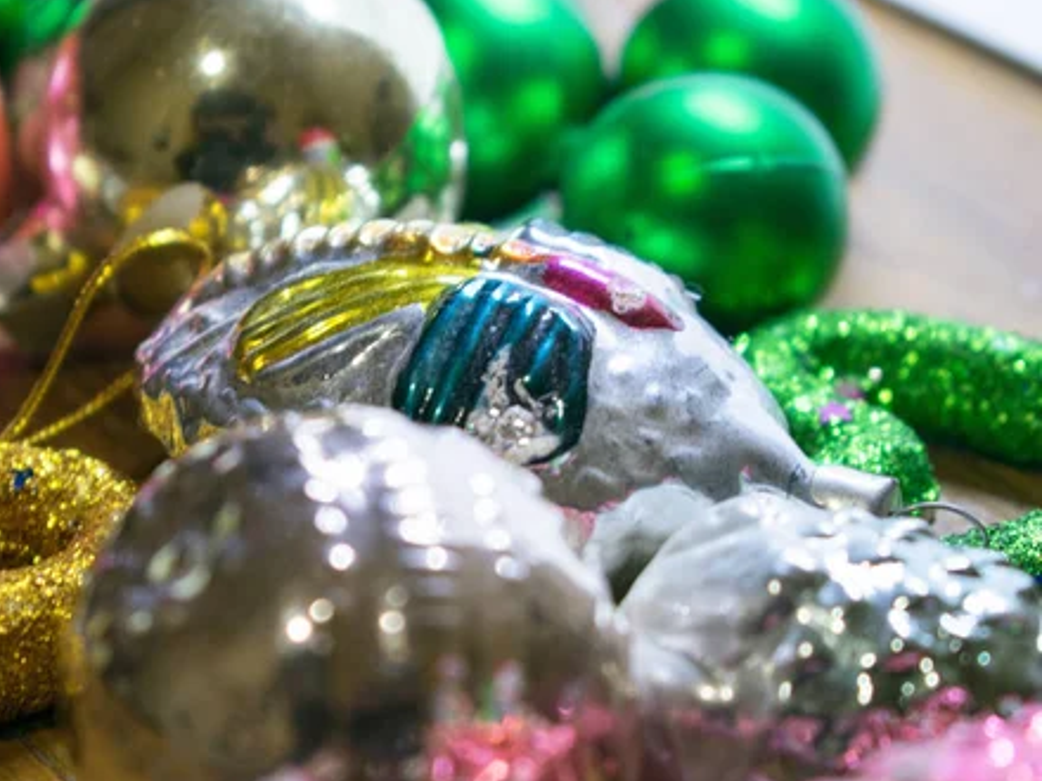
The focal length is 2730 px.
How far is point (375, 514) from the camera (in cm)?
27.8
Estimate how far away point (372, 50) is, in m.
0.370
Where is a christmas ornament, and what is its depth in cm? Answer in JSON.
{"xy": [486, 356], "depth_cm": 31.9}
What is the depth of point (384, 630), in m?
0.272
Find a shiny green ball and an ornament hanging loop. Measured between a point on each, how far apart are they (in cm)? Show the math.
Shiny green ball: pixel (716, 192), depth ≈ 38.4 cm
Ornament hanging loop: pixel (79, 318), depth ≈ 36.6 cm
Difference across the image ≈ 9.0 cm
Depth difference = 38.4 - 36.6 = 1.8 cm
Total distance = √(difference across the image² + depth difference²) = √(9.0² + 1.8²) = 9.2 cm
